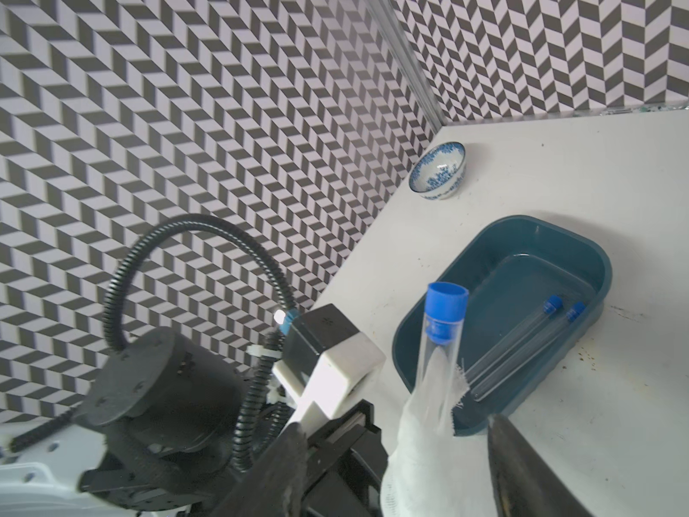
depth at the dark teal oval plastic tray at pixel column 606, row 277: 25.0 cm.
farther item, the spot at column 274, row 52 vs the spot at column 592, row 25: The spot at column 274, row 52.
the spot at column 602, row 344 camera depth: 27.2 cm.
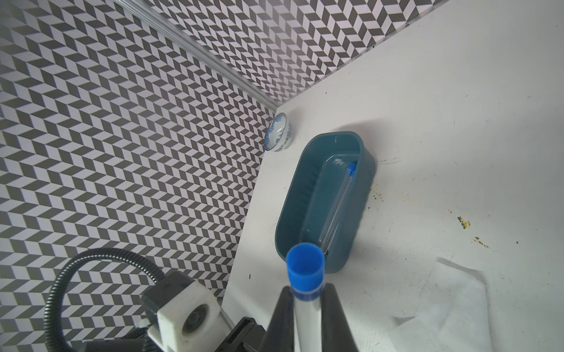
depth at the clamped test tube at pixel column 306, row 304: 7.9 cm.
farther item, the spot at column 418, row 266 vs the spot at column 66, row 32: The spot at column 66, row 32.
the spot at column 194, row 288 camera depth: 15.1 cm.
